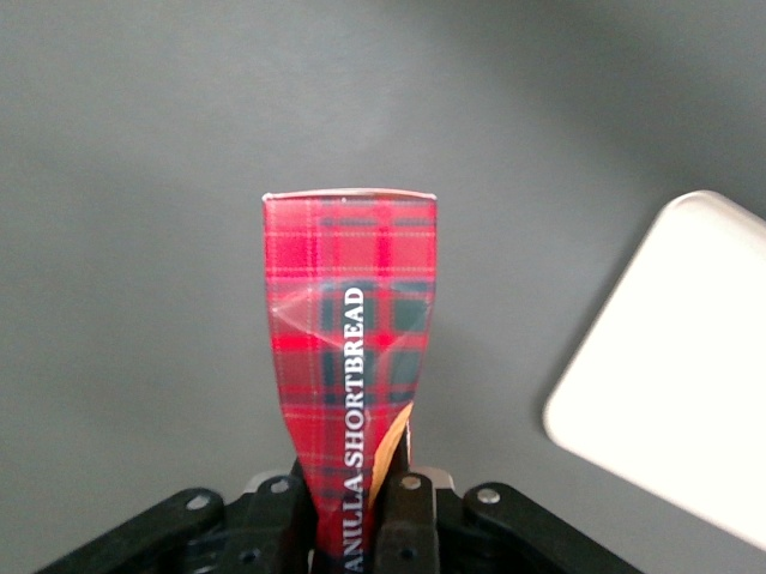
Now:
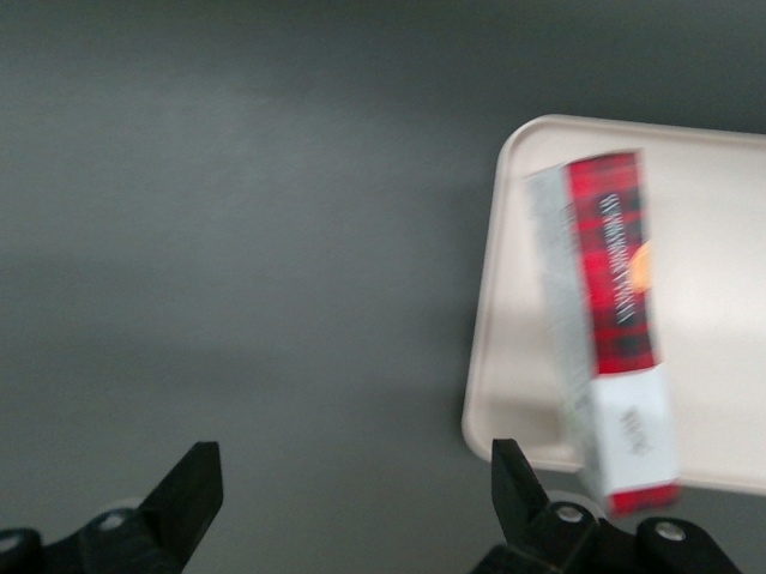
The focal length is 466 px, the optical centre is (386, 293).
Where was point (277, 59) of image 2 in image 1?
[518, 59]
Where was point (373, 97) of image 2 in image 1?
[577, 124]
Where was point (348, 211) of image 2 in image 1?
[518, 203]
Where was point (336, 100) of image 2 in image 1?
[549, 112]
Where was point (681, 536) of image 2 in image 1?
on the gripper
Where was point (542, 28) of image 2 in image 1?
[718, 130]
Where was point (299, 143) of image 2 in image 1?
[505, 132]
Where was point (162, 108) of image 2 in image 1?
[407, 52]
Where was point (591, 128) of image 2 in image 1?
[720, 219]
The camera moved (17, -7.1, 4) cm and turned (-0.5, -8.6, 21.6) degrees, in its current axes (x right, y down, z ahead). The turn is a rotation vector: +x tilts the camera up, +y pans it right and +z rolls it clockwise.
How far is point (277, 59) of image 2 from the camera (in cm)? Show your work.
Match in image 1: (518, 59)
Lens distortion: small
Without the rotation = (518, 59) rotated by (0.5, 8.6, -21.6) degrees = (493, -3)
Parallax in x = 493 − 277 = 216 px
Pixels from centre = 493 − 386 = 107 px
Depth = (focal length × move right − pixels from centre × move ahead) / parallax = (466 × 17 − 107 × 4) / 216 = (7922 − 428) / 216 = 7494 / 216 = 34.7 cm
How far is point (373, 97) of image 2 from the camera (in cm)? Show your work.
Match in image 1: (577, 124)
Lens distortion: small
Without the rotation = (577, 124) rotated by (0.5, 8.6, -21.6) degrees = (579, 32)
Parallax in x = 579 − 373 = 206 px
Pixels from centre = 579 − 386 = 193 px
Depth = (focal length × move right − pixels from centre × move ahead) / parallax = (466 × 17 − 193 × 4) / 206 = (7922 − 772) / 206 = 7150 / 206 = 34.7 cm
